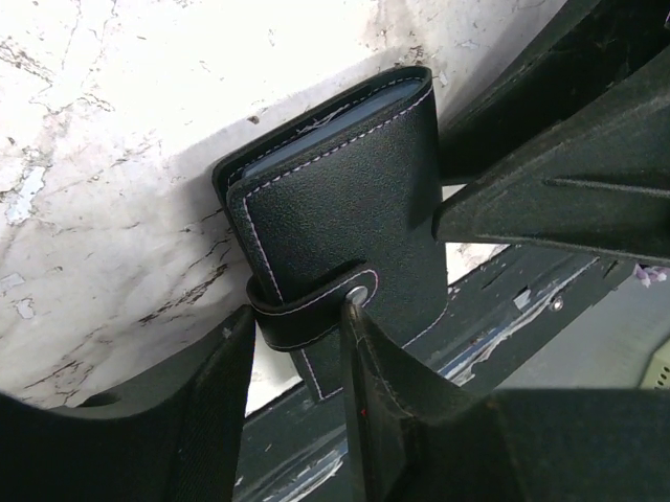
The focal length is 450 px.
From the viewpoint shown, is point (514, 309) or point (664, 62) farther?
point (514, 309)

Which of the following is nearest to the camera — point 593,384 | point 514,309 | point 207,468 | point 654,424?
point 654,424

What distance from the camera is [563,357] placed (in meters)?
0.40

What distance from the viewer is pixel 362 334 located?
0.369ft

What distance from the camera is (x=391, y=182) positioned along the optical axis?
141mm

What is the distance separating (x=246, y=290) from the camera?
0.495ft

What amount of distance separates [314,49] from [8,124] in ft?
0.26

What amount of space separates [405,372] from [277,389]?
10.8cm

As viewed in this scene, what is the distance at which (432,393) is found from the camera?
7.7 cm

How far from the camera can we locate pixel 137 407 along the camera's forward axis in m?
0.07

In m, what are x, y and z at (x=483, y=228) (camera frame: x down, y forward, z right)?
(-0.007, 0.147, 0.047)

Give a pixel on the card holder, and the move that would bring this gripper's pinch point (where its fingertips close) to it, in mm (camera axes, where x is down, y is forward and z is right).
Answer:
(342, 200), offset (-35, -15, 15)

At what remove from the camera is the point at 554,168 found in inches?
5.25

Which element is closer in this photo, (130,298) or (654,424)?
(654,424)

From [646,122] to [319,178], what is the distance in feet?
0.29

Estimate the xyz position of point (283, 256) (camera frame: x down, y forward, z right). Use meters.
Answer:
(0.002, 0.129, -0.015)

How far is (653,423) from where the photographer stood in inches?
1.30

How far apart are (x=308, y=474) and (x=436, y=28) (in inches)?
8.07
